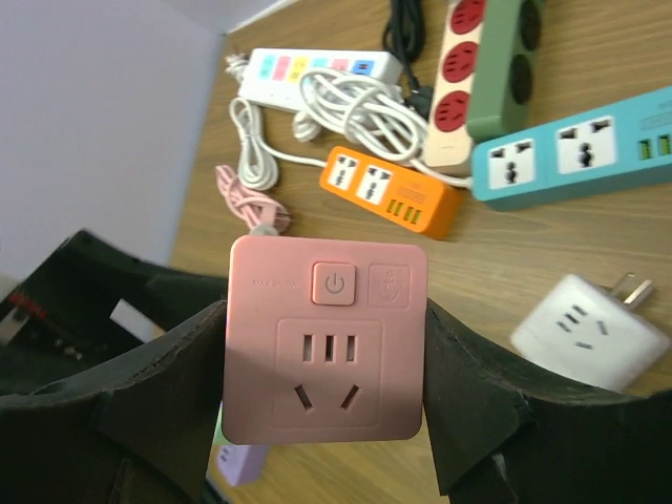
> If the gripper is at the image centre, which way, right or left, must it move in the image to reach the white adapter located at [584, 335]?
A: right B: left
A: right
> In a depth map coloured red for near and blue for far, would the pink square socket block located at [326, 356] be redder than the white adapter?
A: yes B: no
A: yes
> After rotating the picture a whole turn, is the pink square socket block located at [326, 356] on the left or right of the white adapter?
A: left B: right
A: left
